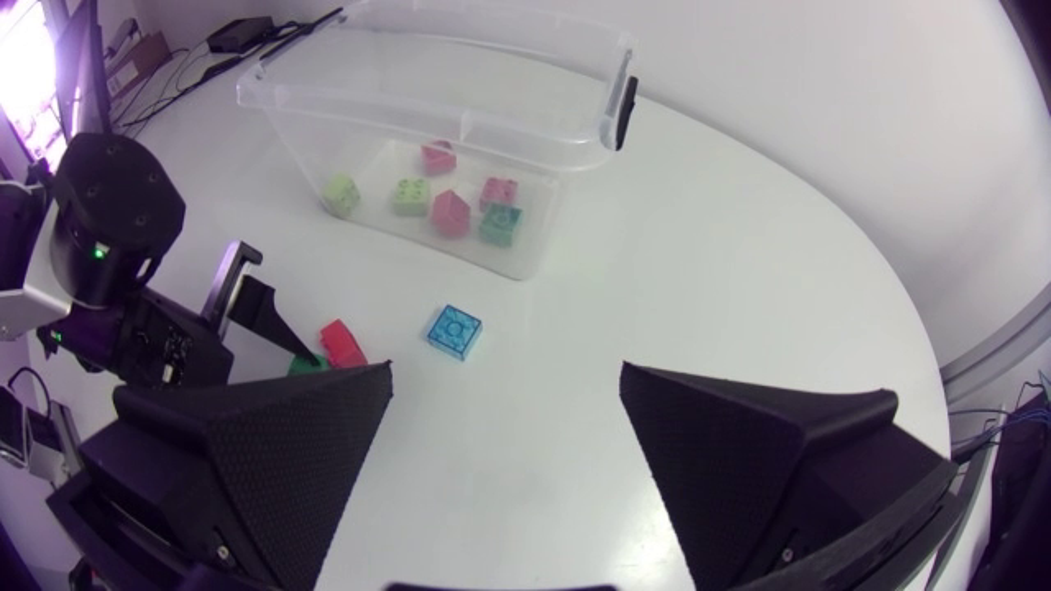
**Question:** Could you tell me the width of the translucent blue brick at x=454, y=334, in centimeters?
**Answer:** 3.3

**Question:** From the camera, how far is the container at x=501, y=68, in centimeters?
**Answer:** 31.4

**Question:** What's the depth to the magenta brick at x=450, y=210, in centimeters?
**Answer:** 27.1

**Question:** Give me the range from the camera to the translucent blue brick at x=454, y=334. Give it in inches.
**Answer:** 11.1

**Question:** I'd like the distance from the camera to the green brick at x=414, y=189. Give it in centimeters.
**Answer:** 26.3

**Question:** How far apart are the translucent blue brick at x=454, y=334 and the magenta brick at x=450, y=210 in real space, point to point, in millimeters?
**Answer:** 93

